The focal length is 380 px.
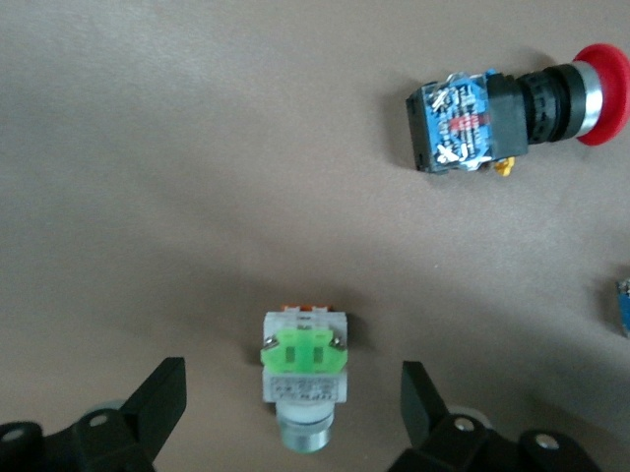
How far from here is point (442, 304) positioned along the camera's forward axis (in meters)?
0.19

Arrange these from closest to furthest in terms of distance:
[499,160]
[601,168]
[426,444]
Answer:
1. [426,444]
2. [499,160]
3. [601,168]

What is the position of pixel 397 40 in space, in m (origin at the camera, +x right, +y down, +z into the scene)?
(0.034, -0.086, 0.164)

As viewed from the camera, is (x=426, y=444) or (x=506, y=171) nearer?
(x=426, y=444)

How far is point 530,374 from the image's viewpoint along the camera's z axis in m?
0.20

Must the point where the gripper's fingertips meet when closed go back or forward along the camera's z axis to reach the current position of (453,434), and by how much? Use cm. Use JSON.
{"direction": "back", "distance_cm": 6.3}

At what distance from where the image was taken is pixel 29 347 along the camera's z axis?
0.19m

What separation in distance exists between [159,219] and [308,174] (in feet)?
0.24

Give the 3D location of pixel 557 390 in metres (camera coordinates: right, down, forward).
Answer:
(0.125, 0.079, 0.198)

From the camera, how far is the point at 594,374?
196mm

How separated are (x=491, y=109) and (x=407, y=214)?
5.7cm

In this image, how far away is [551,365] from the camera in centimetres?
19.5

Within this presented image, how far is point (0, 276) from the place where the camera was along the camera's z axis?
7.17 inches

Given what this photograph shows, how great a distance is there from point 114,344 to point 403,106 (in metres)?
0.18

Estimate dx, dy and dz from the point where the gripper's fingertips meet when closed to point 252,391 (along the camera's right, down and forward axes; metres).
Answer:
(-0.024, 0.016, 0.032)

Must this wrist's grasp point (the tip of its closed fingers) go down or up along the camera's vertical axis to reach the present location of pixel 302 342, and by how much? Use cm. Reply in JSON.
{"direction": "up", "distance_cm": 1.9}

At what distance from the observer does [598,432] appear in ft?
0.67

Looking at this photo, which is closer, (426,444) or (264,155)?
(426,444)

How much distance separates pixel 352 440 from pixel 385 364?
47mm

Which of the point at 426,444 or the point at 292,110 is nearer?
the point at 426,444

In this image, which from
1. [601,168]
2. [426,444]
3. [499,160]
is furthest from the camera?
[601,168]

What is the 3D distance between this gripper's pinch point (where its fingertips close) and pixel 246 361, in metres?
0.04

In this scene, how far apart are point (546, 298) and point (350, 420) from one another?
0.12m

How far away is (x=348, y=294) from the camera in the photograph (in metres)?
0.19

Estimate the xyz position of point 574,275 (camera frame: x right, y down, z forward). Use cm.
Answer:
(12.6, 1.8, 18.5)

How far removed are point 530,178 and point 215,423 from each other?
0.651 ft

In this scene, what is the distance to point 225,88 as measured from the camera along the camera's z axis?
0.17 m
